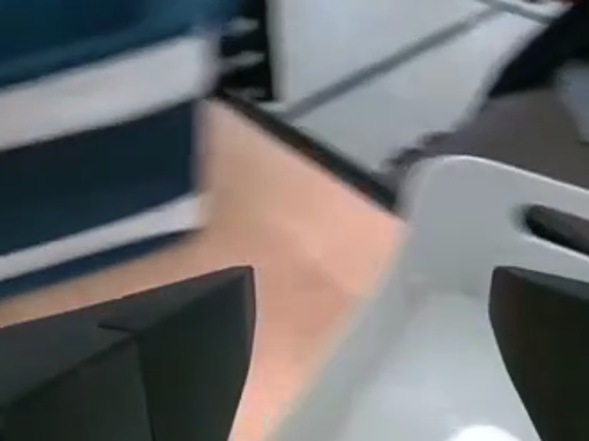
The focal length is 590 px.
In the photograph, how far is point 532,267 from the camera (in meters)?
0.24

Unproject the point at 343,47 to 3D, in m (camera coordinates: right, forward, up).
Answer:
(0.163, 1.915, 0.577)

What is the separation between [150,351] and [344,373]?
0.547 ft

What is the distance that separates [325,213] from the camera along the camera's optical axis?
32.3 cm

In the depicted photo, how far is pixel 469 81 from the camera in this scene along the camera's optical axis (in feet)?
5.67

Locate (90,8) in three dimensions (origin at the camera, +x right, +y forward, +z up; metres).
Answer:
(-0.153, 0.438, 0.160)

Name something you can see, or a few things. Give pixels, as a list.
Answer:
- white band (15, 112)

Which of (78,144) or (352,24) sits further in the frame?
(352,24)

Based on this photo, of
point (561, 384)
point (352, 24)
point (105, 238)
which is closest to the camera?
point (561, 384)

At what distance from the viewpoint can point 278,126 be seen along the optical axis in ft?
1.25

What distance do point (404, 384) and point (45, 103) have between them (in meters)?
0.18

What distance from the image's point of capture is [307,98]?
1.73 meters

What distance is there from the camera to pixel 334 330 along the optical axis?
0.27 meters

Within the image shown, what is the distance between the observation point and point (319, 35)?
1984 millimetres

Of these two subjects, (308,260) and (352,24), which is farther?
(352,24)

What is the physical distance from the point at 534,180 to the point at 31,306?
0.24m

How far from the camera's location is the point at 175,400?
71 mm

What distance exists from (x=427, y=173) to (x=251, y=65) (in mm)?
452
